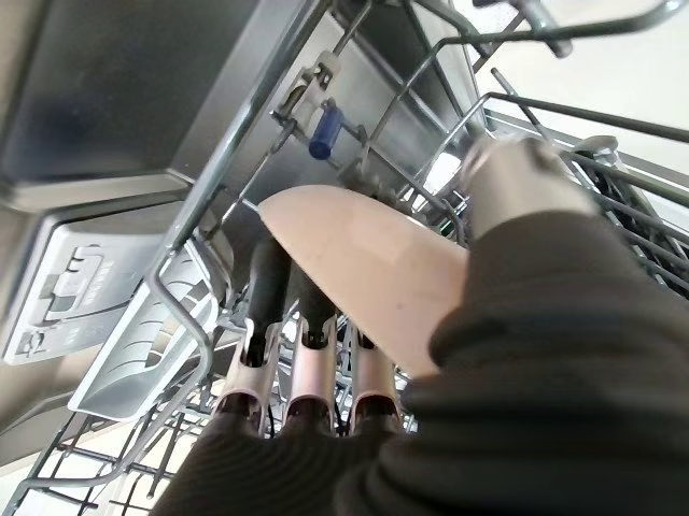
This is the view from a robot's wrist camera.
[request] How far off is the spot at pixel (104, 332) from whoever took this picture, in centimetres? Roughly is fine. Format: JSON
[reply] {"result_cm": 23}
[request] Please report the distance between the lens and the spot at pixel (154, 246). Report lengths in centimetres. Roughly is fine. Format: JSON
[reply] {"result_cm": 19}
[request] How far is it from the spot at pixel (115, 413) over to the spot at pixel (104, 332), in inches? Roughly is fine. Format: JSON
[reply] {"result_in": 2}
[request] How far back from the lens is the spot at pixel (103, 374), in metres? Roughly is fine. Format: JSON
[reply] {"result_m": 0.22}
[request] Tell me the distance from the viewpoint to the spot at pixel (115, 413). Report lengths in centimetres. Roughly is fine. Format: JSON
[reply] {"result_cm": 23}
